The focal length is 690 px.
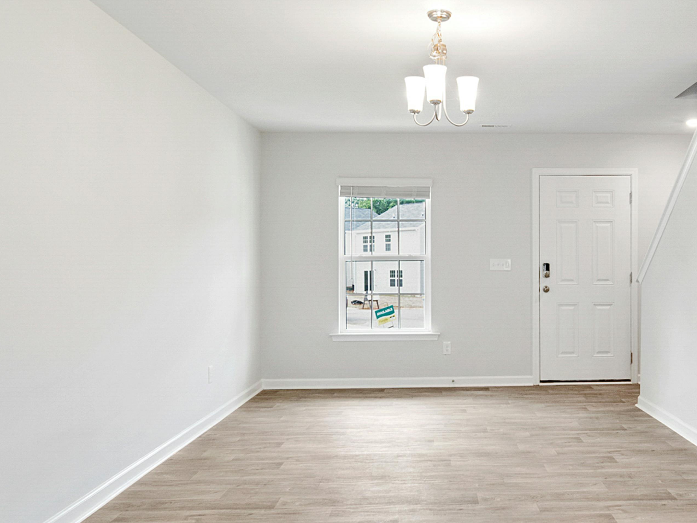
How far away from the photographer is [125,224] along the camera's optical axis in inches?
150

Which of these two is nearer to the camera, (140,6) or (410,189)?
(140,6)

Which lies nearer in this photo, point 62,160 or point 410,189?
point 62,160

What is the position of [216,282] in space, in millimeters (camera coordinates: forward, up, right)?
(5370, -175, -940)

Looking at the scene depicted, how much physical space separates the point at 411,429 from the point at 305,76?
8.06 ft

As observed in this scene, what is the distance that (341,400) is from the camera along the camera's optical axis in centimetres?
596

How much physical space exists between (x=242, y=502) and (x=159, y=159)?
6.82ft

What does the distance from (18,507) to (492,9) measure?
2970 millimetres

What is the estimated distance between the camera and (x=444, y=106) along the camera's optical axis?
16.2 feet

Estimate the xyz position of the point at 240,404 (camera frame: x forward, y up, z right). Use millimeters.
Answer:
(5870, -1195, -867)

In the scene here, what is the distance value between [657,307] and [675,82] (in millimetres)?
1568

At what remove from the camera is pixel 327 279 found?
6.65m

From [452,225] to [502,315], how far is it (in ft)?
3.20

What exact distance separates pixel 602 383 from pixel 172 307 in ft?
13.0

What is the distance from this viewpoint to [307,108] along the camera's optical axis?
18.6ft

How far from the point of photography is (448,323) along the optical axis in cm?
651

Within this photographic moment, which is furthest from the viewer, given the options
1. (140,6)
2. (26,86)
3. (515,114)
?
(515,114)

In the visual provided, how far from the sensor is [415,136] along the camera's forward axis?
654 cm

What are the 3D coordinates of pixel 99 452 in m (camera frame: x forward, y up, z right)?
(3.45, -0.91, -1.15)

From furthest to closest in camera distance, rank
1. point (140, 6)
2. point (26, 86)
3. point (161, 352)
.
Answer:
point (161, 352)
point (140, 6)
point (26, 86)

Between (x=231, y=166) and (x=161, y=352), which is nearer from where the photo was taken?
(x=161, y=352)

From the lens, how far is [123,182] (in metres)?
3.83

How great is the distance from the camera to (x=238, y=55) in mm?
4347
